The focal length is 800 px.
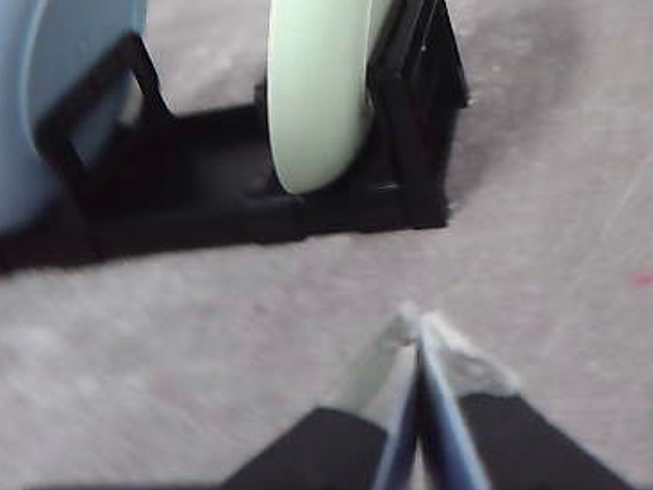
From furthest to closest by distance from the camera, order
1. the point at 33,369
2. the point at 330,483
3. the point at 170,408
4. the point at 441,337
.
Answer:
the point at 33,369 > the point at 170,408 > the point at 441,337 > the point at 330,483

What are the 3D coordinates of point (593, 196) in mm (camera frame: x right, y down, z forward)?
(115, -20, 336)

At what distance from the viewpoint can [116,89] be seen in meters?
0.451

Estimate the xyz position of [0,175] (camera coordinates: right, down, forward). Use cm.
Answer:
(-14.2, -3.2, 37.4)

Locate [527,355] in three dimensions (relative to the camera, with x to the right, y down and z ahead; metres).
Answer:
(0.071, 0.039, 0.282)

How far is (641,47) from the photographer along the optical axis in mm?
421

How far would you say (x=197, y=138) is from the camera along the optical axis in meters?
0.482

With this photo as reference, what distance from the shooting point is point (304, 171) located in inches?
13.05

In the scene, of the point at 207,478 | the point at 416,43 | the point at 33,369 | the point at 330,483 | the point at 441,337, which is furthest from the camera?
the point at 33,369

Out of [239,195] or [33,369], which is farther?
[239,195]

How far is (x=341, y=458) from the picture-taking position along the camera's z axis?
0.284 feet

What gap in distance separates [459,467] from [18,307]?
36.2cm

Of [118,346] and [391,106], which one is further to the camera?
[118,346]

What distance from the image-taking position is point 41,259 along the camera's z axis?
429 mm

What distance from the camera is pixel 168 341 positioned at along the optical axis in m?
0.356

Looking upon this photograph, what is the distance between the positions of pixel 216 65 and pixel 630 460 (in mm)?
444

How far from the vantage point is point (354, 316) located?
1.078ft

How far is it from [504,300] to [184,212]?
0.544 ft

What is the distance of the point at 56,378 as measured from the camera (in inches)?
14.18

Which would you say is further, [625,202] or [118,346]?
[118,346]

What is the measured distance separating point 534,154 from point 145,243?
7.67 inches

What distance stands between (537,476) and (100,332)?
1.046ft

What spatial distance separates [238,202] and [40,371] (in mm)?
110
